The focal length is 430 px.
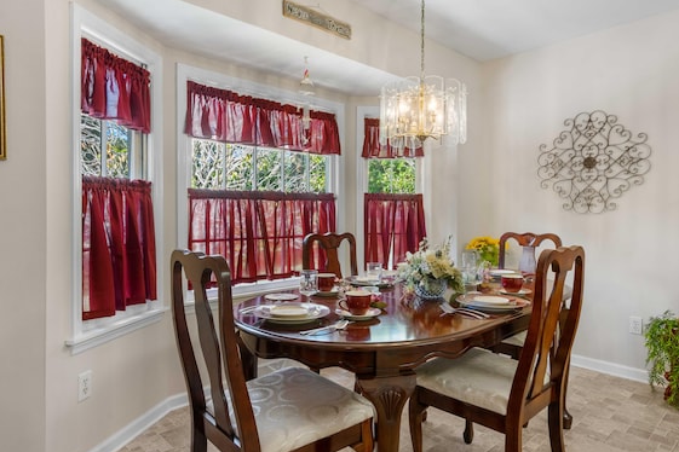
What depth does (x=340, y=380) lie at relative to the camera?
324 centimetres

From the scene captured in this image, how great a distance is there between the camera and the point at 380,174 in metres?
3.89

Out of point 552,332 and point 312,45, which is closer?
point 552,332

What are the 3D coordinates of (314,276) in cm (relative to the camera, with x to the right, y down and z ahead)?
(-12, 25, 215)

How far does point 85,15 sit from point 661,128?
146 inches

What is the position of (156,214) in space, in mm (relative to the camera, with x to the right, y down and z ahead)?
(-1113, -71, 2682)

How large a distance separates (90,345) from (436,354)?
1703mm

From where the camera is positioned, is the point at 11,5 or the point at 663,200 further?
the point at 663,200

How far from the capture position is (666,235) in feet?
9.99

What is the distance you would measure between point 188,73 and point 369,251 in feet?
6.62

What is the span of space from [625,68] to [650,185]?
0.93 meters

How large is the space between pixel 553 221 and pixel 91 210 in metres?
3.42

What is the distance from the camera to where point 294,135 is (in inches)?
133

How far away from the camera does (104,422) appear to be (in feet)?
7.55

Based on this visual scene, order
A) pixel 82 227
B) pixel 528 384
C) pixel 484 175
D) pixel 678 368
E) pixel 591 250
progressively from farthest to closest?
pixel 484 175 > pixel 591 250 > pixel 678 368 > pixel 82 227 > pixel 528 384

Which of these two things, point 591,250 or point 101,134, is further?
point 591,250

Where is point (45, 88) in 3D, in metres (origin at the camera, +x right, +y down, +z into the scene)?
(-1.27, -0.59, 1.91)

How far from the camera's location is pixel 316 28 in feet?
8.95

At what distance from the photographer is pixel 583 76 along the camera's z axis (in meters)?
3.44

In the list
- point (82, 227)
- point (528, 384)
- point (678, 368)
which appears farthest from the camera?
point (678, 368)

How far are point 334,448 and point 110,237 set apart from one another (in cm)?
161

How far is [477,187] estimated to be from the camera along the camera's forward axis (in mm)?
4126

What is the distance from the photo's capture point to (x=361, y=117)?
149 inches
